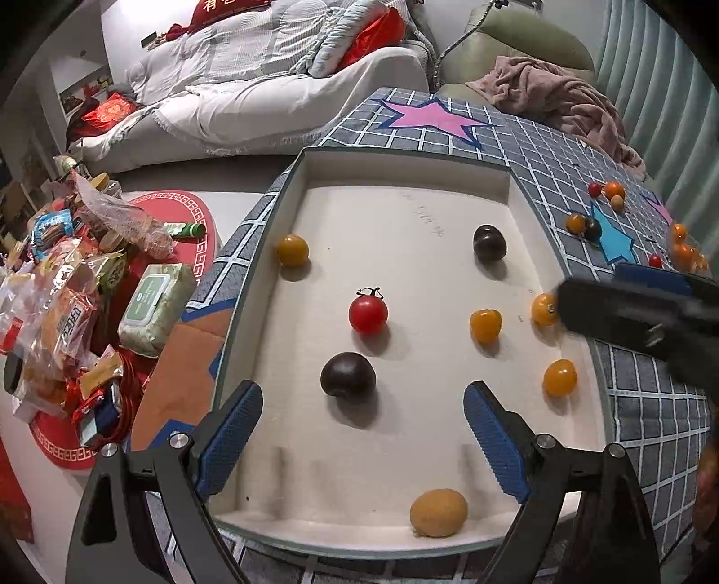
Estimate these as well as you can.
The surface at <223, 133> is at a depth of 0.94 meters.
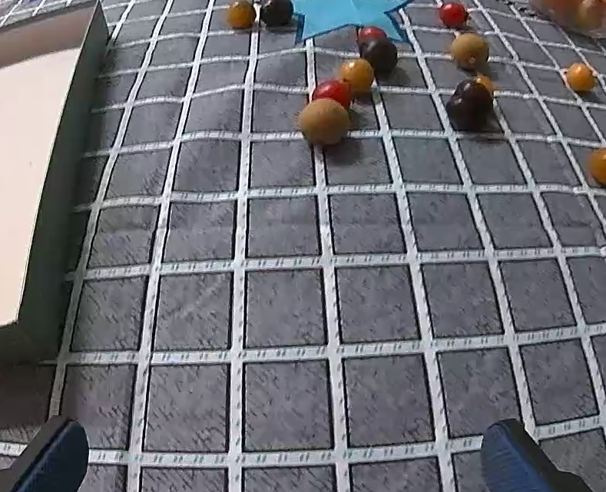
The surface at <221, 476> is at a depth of 0.16 meters.
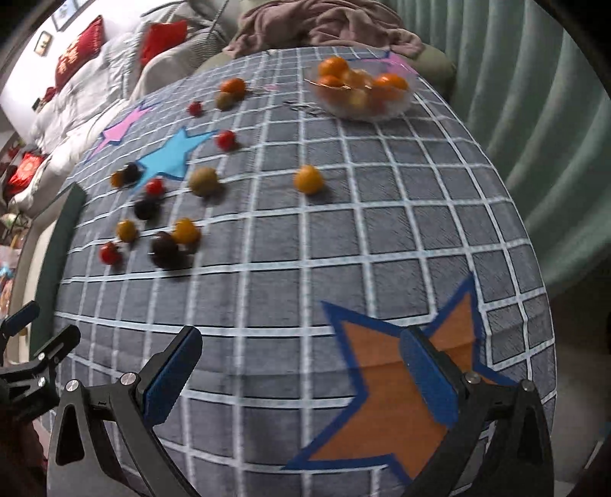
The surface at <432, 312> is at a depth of 0.12 meters.
